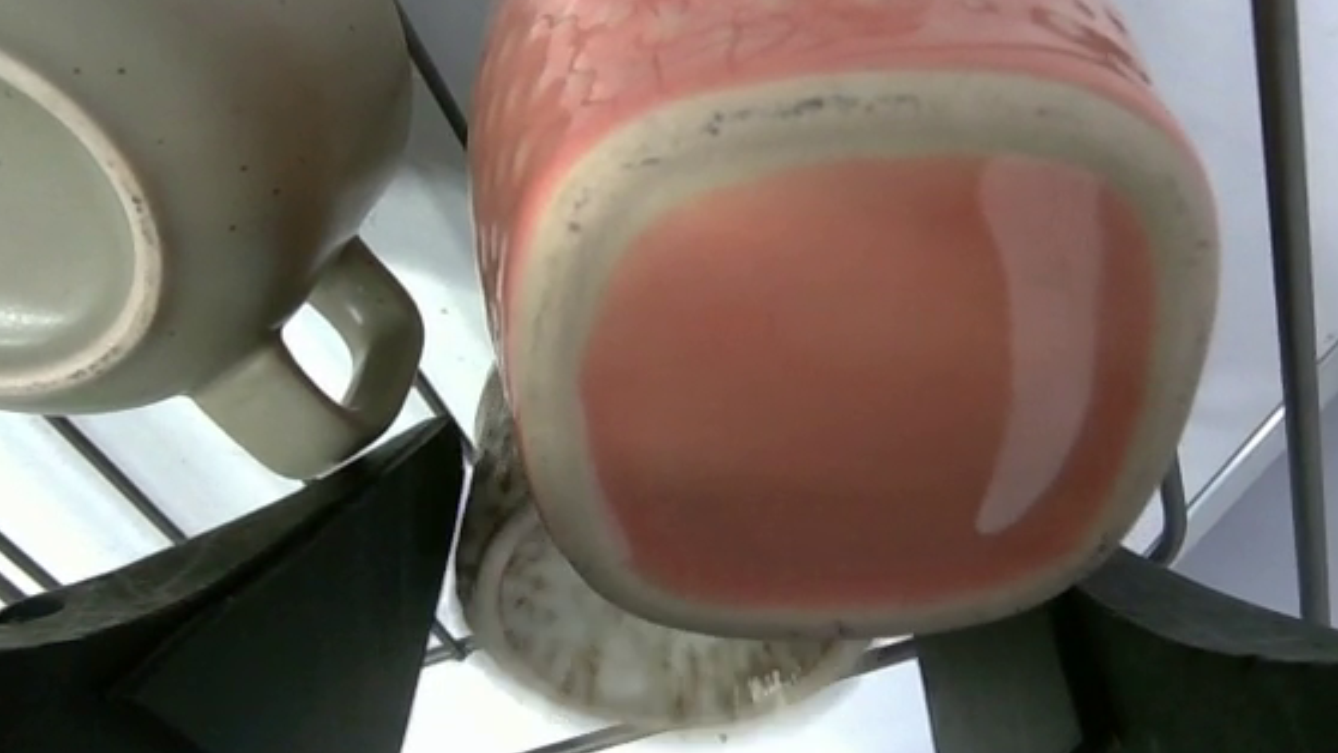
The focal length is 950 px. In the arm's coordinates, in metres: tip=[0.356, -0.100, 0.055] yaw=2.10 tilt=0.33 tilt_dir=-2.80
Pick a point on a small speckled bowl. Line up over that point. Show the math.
Small speckled bowl: at (598, 660)
Where the gripper would land: (665, 308)
Error right in the picture ≈ -0.013 m
Error up in the picture ≈ -0.028 m
Picture right, in the arm's axes = (cos(yaw), sin(yaw)) = (cos(2.10), sin(2.10)) = (-0.505, 0.863)
Picture up, in the arm's axes = (-sin(yaw), cos(yaw)) = (-0.863, -0.505)
Move = error right · picture right + error up · picture up = -0.013 · (-0.505, 0.863) + (-0.028) · (-0.863, -0.505) = (0.031, 0.003) m
Goal = tip + move = (0.356, -0.100) + (0.031, 0.003) = (0.387, -0.097) m
Distance to move = √(0.031² + 0.003²) = 0.031 m
Lined up before moving (within 0.02 m)? 0.031 ≥ 0.02, so no
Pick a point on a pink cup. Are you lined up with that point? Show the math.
Pink cup: at (847, 241)
Where the gripper would land: (665, 308)
Error right in the picture ≈ 0.009 m
Error up in the picture ≈ 0.071 m
Picture right, in the arm's axes = (cos(yaw), sin(yaw)) = (cos(2.10), sin(2.10)) = (-0.505, 0.863)
Picture up, in the arm's axes = (-sin(yaw), cos(yaw)) = (-0.863, -0.505)
Move = error right · picture right + error up · picture up = 0.009 · (-0.505, 0.863) + 0.071 · (-0.863, -0.505) = (-0.066, -0.028) m
Goal = tip + move = (0.356, -0.100) + (-0.066, -0.028) = (0.290, -0.128) m
Distance to move = √((-0.066)² + (-0.028)²) = 0.072 m
Lined up (within 0.02 m)? 0.072 ≥ 0.02, so no
